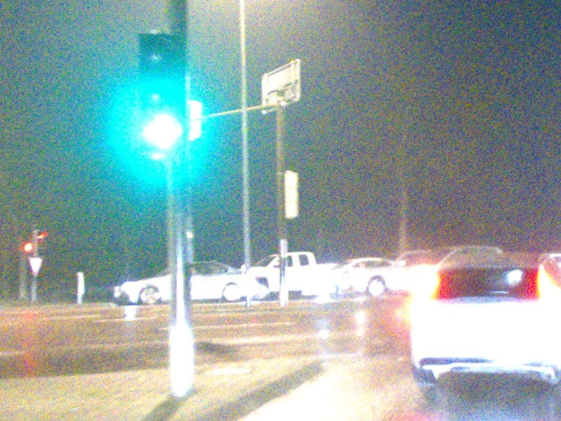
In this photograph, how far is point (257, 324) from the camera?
68.2 feet

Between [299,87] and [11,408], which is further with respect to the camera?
[299,87]

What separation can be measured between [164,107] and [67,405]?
2.84m

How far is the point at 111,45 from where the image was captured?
9895mm

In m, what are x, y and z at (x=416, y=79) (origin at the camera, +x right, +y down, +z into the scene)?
(6.31, -5.80, 45.66)

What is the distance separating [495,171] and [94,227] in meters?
23.8

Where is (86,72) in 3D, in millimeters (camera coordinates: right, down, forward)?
(-1873, -1269, 9896)

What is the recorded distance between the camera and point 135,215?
55.3m

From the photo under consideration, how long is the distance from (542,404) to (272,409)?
8.84ft

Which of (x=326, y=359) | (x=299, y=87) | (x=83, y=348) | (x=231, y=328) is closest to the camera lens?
(x=326, y=359)

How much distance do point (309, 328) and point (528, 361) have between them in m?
10.1

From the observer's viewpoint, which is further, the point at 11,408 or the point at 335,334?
the point at 335,334

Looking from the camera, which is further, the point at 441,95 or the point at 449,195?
the point at 449,195

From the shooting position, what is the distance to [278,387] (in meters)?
10.6

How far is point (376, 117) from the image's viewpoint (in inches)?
1755

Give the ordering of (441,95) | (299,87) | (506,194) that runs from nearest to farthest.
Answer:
(299,87)
(441,95)
(506,194)

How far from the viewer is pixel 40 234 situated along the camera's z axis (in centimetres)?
4498

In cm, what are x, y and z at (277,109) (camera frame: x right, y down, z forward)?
(-5, -257, 2666)

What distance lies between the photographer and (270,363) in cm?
1246

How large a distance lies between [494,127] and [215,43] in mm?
52298

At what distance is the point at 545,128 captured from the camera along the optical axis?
5122cm

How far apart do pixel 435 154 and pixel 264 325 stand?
1012 inches

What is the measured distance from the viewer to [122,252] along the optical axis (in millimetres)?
67213
